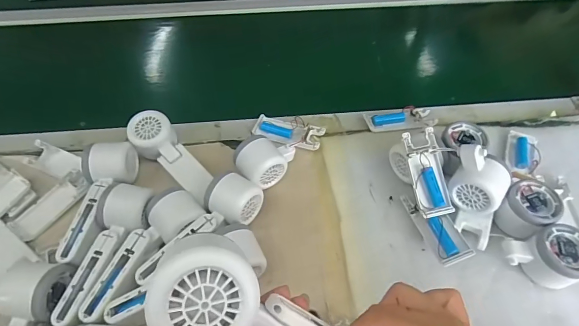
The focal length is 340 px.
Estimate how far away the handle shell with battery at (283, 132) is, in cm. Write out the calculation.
Edge pixels: (257, 119), (323, 135)
True size ≈ 10.2 cm
Apparent size = √((323 − 257)² + (135 − 119)²) = 68 px
Depth = focal length × true size / apparent size = 340 × 10.2 / 68 = 51.0 cm
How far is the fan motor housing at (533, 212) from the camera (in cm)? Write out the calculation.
Edge pixels: (494, 213), (563, 213)
True size ≈ 8.3 cm
Apparent size = 563 − 494 = 69 px
Depth = focal length × true size / apparent size = 340 × 8.3 / 69 = 40.9 cm
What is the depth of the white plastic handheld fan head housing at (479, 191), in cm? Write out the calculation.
Edge pixels: (461, 145), (483, 250)
True size ≈ 12.7 cm
Apparent size = √((483 − 461)² + (250 − 145)²) = 107 px
Depth = focal length × true size / apparent size = 340 × 12.7 / 107 = 40.4 cm
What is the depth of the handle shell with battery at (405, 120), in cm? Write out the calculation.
Edge pixels: (366, 123), (433, 115)
True size ≈ 10.3 cm
Apparent size = √((433 − 366)² + (123 − 115)²) = 67 px
Depth = focal length × true size / apparent size = 340 × 10.3 / 67 = 52.3 cm
